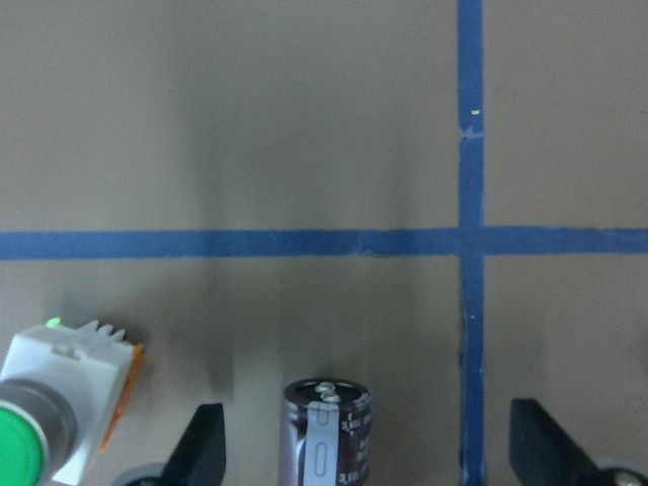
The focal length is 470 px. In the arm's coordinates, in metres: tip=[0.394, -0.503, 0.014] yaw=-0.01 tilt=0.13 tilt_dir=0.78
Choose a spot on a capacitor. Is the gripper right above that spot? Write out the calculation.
Capacitor: at (327, 410)
Where the gripper would land: (363, 412)
Gap right in the picture ≈ -0.014 m
Gap up in the picture ≈ 0.008 m
Picture right, in the arm's axes = (cos(yaw), sin(yaw)) = (cos(-0.01), sin(-0.01)) = (1.000, -0.010)
Picture up, in the arm's axes = (-sin(yaw), cos(yaw)) = (0.010, 1.000)
Move = gap right × picture right + gap up × picture up = -0.014 × (1.000, -0.010) + 0.008 × (0.010, 1.000) = (-0.014, 0.008) m
New position = tip + move = (0.394, -0.503) + (-0.014, 0.008) = (0.380, -0.495) m
Length of the move = √((-0.014)² + 0.008²) = 0.016 m
Lined up (within 0.02 m)? 0.016 < 0.02, so yes
